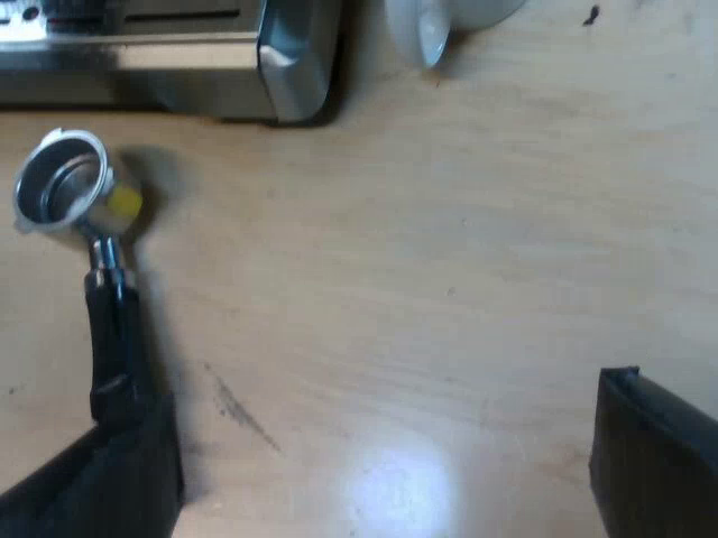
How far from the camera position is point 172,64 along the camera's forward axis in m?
0.35

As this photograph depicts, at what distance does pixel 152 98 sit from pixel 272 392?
176 mm

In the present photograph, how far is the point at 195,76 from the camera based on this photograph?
0.35m

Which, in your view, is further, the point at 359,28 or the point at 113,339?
the point at 359,28

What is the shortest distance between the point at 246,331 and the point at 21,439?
5.23 inches

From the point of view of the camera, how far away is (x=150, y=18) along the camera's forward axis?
1.156 ft

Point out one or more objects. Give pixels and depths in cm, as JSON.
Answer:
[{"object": "holder", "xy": [63, 179], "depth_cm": 37.9}]

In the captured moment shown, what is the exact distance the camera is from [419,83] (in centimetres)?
36.9

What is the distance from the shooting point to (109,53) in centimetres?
35.7

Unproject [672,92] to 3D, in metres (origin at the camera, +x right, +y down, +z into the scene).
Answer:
(0.147, -0.091, 0.334)

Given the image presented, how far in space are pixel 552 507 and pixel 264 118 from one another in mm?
250

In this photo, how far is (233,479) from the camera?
32.9cm

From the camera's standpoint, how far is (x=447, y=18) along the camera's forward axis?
35.3 centimetres

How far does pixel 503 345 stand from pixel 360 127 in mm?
141

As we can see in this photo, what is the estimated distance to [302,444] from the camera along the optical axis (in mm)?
326

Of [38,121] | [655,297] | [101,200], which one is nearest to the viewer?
[655,297]

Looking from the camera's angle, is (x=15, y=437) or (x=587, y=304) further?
(x=15, y=437)

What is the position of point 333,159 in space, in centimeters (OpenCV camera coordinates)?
(-1.9, -6.5, 36.8)
